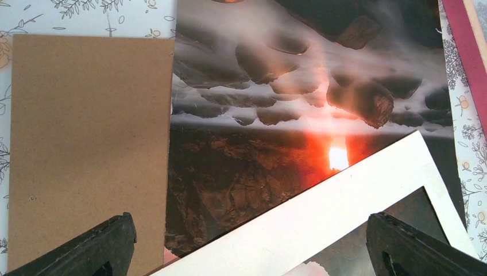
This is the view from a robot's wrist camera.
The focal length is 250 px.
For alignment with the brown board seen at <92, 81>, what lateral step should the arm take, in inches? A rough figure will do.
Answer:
It's 5in left.
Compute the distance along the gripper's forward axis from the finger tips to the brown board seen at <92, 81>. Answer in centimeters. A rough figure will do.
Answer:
The brown board seen at <92, 81> is 11cm ahead.
